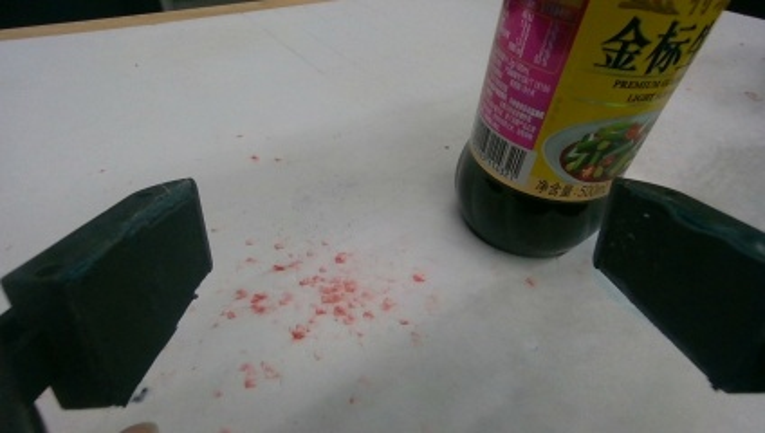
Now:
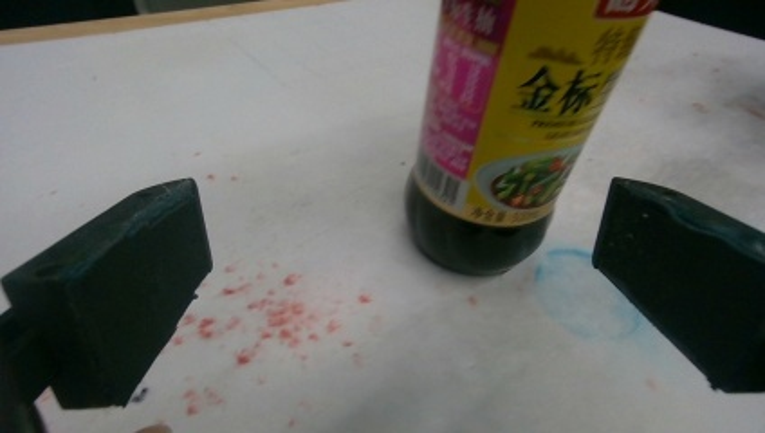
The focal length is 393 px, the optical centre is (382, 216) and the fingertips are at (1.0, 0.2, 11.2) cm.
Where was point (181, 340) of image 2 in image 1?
[234, 314]
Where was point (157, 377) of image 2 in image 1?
[211, 353]
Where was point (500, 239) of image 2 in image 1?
[562, 217]
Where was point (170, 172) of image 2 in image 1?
[215, 153]
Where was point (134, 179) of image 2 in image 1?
[178, 161]
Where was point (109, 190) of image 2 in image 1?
[154, 170]
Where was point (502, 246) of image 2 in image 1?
[564, 225]
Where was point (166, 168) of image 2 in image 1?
[209, 150]
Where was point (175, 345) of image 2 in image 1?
[229, 319]
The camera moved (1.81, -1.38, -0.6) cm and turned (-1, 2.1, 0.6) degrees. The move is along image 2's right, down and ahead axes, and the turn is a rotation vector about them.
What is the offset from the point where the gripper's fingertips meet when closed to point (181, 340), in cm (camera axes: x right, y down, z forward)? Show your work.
Same point in image 1: (234, 314)
Lens distortion: small
With the camera's turn undone = (234, 314) rotated by (1, -2.1, -0.6) degrees = (219, 310)
Parallax in x = 219 - 181 = 38 px
Pixels from centre = 219 - 382 = -163 px
Depth = (focal length * move right - pixels from centre * move ahead) / parallax = (393 * 1.81 - (-163) * (-0.6)) / 38 = (711.33 - 97.8) / 38 = 613.53 / 38 = 16.1 cm
Right of the camera = (x - centre x) * depth / focal length = (181 - 382) * 16.1 / 393 = -8.2 cm
Down from the camera = (y - centre y) * depth / focal length = (340 - 216) * 16.1 / 393 = 5.1 cm
From the fingertips = (right, down, depth) - fingertips = (-8.2, 5.1, 16.1) - (1.0, 0.2, 11.2) = (-9.2, 4.9, 4.9) cm
Between the fingers? no
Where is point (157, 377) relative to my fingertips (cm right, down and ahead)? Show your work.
Same point in image 1: (211, 353)
Lens distortion: small
With the camera's turn undone = (211, 353) rotated by (1, -2.1, -0.6) degrees = (196, 349)
Parallax in x = 196 - 157 = 39 px
Pixels from centre = 196 - 382 = -186 px
Depth = (focal length * move right - pixels from centre * move ahead) / parallax = (393 * 1.81 - (-186) * (-0.6)) / 39 = (711.33 - 111.6) / 39 = 599.73 / 39 = 15.4 cm
Right of the camera = (x - centre x) * depth / focal length = (157 - 382) * 15.4 / 393 = -8.8 cm
Down from the camera = (y - centre y) * depth / focal length = (377 - 216) * 15.4 / 393 = 6.3 cm
From the fingertips = (right, down, depth) - fingertips = (-8.8, 6.3, 15.4) - (1.0, 0.2, 11.2) = (-9.8, 6.1, 4.2) cm
Between the fingers? no
